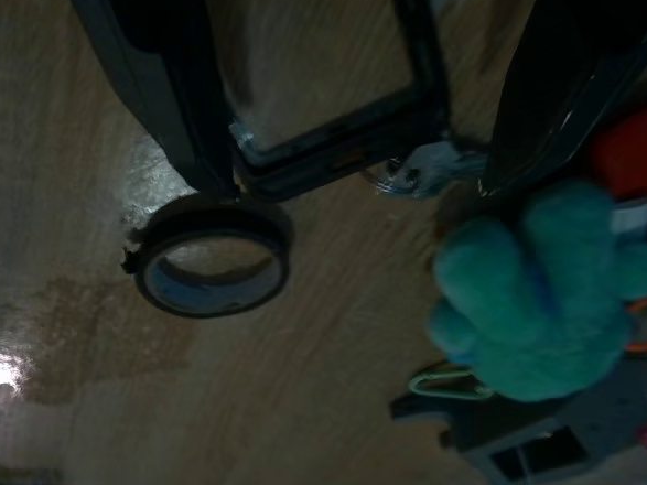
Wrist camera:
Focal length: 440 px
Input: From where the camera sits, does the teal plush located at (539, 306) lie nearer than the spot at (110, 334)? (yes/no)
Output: Yes.
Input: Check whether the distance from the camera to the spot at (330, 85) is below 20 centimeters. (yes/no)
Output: Yes.
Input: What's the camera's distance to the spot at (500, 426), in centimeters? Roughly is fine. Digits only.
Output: 22
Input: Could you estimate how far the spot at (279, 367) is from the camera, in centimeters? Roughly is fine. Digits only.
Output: 21
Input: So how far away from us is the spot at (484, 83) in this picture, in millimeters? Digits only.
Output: 127
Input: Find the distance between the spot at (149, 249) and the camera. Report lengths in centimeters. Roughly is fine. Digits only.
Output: 14
